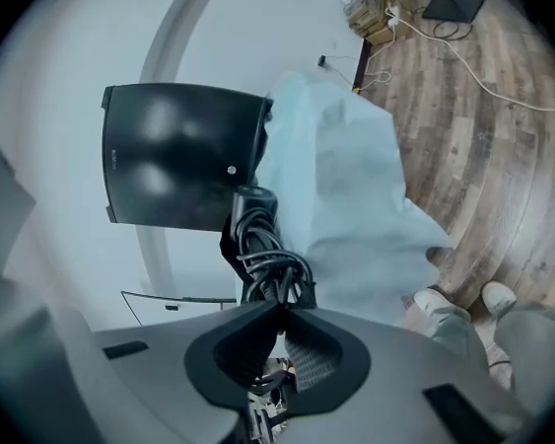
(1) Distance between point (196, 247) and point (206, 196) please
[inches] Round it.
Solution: 37 inches
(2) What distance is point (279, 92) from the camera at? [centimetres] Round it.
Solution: 29 centimetres
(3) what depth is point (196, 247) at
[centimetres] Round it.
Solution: 116 centimetres
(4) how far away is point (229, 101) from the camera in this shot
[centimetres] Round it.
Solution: 30 centimetres
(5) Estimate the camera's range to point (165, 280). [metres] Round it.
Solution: 1.21 metres
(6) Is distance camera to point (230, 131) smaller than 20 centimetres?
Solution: no
